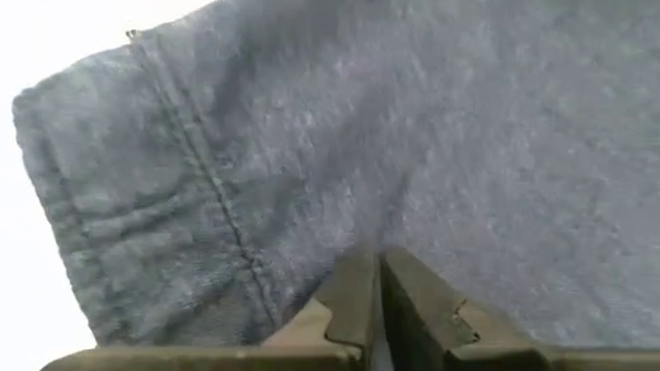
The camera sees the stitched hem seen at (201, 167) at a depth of 4.1in.
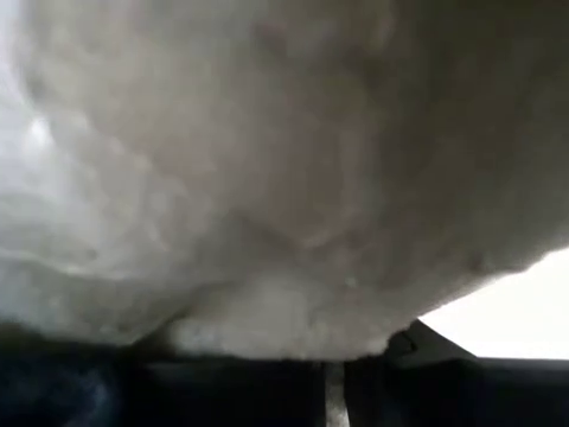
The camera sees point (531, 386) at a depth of 1.3in.
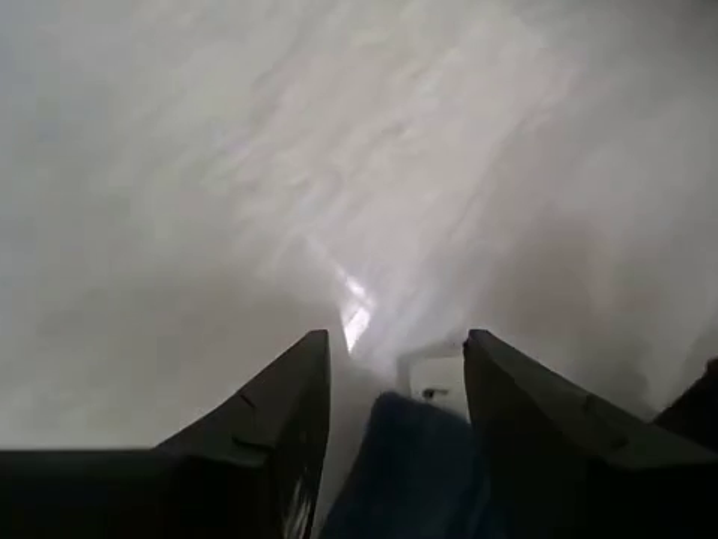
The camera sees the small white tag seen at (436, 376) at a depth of 7.3in.
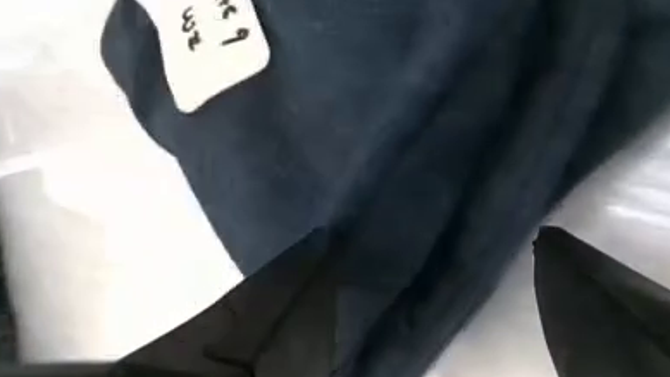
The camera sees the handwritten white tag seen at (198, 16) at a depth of 6.6in.
